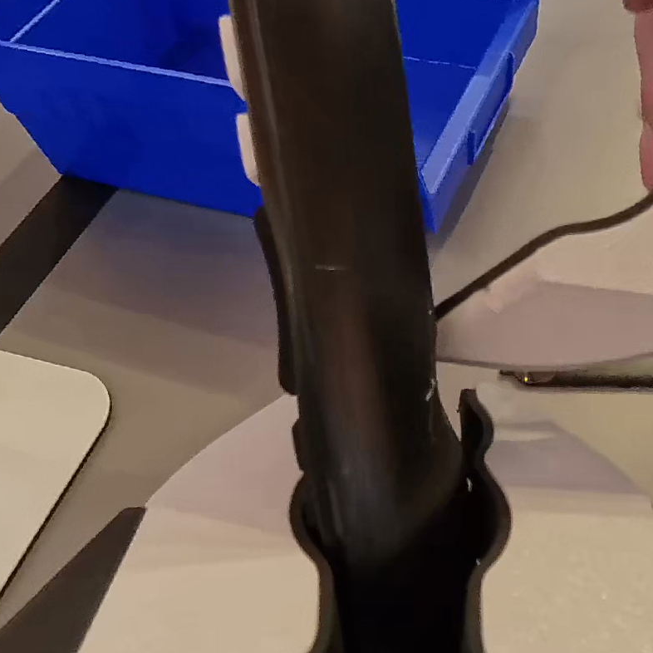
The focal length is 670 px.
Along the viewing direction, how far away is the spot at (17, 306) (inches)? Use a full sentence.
From the viewpoint of this photo, the spot at (17, 306) is 17.4 inches away.
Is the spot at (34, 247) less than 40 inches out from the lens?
Yes
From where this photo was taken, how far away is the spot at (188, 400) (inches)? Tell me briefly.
The spot at (188, 400) sits 14.6 inches from the camera.
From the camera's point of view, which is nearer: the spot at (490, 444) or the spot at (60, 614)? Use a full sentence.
Looking at the spot at (490, 444) and the spot at (60, 614), what sits nearer the lens is the spot at (60, 614).
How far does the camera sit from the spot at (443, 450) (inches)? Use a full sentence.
The distance between the lens and the spot at (443, 450) is 3.4 inches.
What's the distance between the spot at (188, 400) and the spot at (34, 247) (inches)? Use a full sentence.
The vector from the spot at (188, 400) to the spot at (34, 247) has a length of 6.9 inches.
